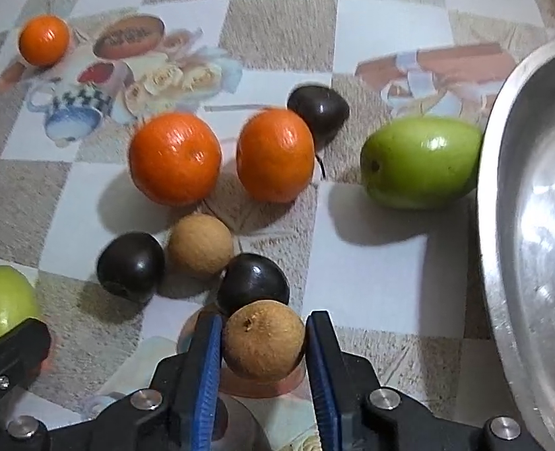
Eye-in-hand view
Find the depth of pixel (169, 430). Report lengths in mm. 73
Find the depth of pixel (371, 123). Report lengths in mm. 183
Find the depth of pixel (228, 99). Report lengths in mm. 199
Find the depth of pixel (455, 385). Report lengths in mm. 139
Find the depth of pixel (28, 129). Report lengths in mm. 215
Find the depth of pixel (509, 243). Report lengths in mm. 147
